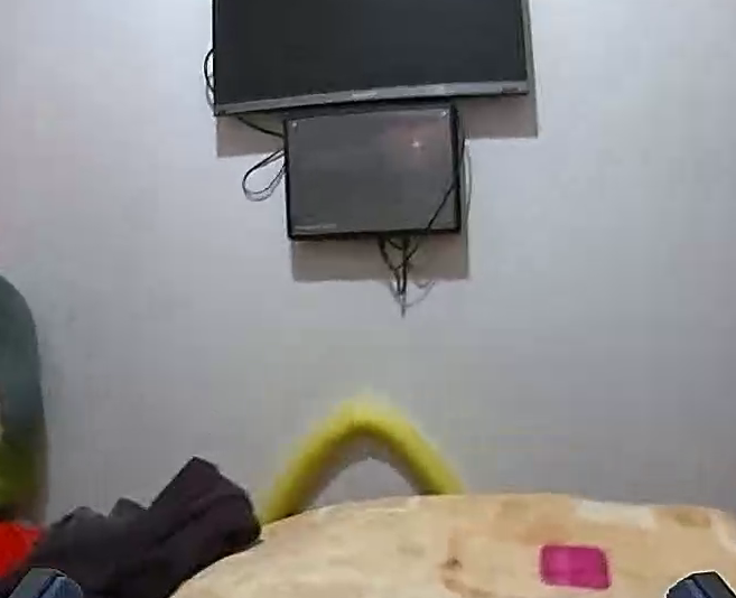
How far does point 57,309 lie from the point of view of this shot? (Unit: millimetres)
I'd say 1762 millimetres.

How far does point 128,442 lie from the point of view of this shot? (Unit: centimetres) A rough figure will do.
That's 176 centimetres.

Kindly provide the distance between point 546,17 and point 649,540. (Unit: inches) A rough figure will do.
I get 47 inches.

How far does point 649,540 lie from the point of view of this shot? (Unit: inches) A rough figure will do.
31 inches.

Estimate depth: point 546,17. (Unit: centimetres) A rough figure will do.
150 centimetres, roughly.

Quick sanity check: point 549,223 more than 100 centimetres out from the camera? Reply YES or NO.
YES.

